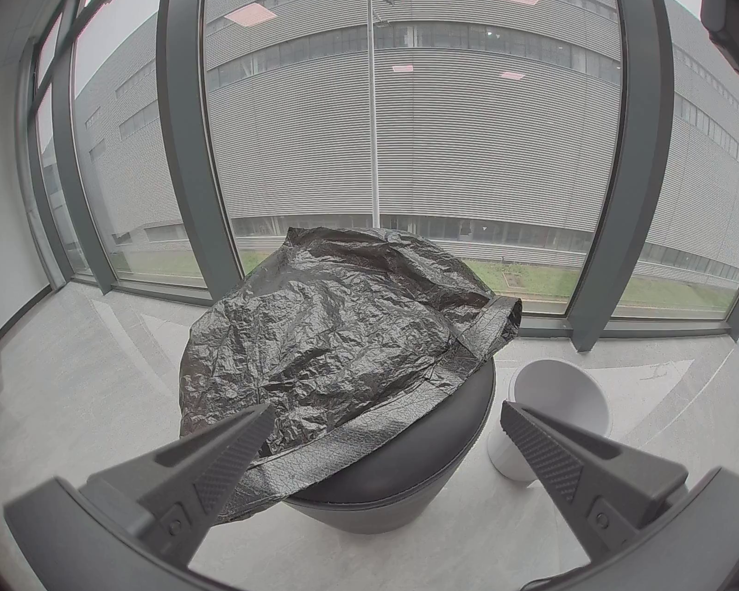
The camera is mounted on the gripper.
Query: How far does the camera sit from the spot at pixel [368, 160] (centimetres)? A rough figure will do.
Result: about 66 centimetres
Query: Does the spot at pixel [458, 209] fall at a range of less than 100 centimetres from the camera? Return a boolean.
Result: true
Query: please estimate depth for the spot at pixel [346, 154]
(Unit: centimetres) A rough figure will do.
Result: about 66 centimetres
